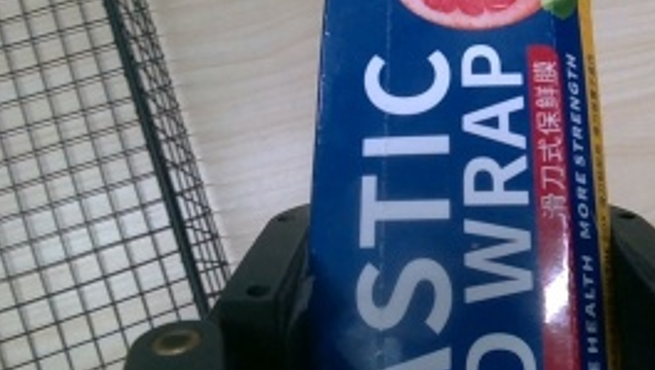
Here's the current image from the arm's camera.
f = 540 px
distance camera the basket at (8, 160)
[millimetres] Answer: 269 mm
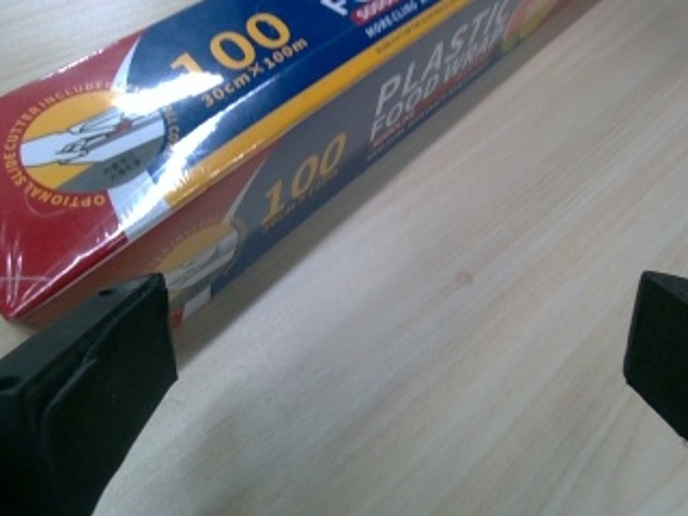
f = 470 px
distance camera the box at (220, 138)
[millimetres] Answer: 110 mm
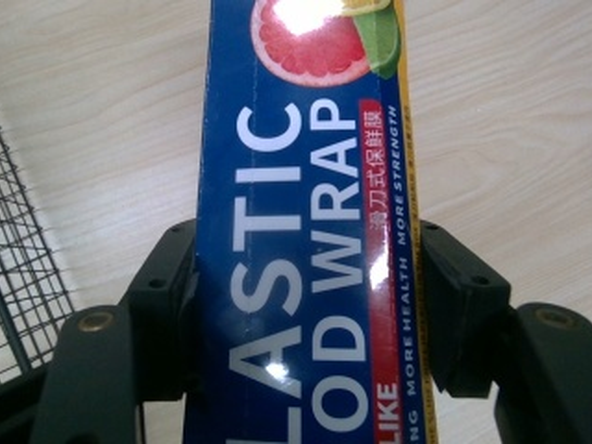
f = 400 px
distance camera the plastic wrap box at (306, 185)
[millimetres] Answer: 88 mm
